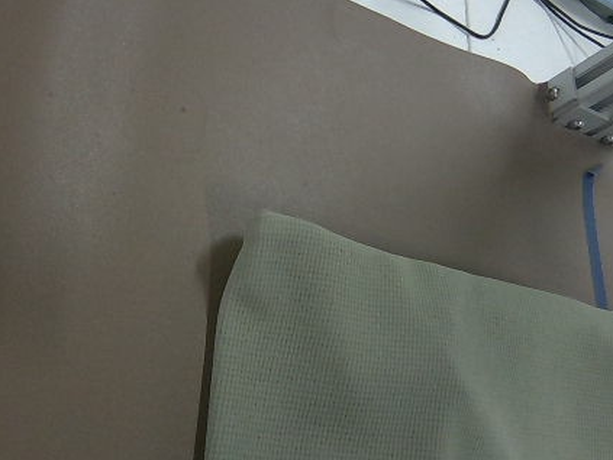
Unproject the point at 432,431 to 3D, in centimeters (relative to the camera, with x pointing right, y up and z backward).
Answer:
(5.8, -9.4, -32.3)

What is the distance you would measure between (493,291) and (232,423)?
164 millimetres

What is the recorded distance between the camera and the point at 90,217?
0.273 meters

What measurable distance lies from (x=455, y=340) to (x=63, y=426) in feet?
0.636

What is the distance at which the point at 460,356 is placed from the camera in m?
0.347

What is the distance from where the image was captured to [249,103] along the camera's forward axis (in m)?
0.336

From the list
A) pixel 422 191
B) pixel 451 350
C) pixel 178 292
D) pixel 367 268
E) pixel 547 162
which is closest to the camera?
pixel 178 292

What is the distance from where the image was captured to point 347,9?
396 mm

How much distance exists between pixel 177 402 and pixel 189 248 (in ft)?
0.213

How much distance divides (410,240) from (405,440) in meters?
0.102

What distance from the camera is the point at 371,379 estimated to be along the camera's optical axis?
31.6cm

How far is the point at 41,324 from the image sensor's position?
9.84 inches

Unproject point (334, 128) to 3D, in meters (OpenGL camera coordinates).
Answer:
(0.015, 0.055, -0.359)

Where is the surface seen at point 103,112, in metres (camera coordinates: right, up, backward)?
(-0.090, 0.052, -0.292)

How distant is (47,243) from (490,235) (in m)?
0.245

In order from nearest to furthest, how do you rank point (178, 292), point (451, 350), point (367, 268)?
1. point (178, 292)
2. point (367, 268)
3. point (451, 350)

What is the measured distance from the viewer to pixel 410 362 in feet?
1.083

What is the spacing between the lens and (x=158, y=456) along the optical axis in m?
0.256

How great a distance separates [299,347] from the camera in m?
0.300

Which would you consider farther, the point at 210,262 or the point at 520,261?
the point at 520,261

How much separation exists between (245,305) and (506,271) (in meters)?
0.168

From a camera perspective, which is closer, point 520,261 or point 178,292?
point 178,292

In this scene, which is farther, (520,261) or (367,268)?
(520,261)
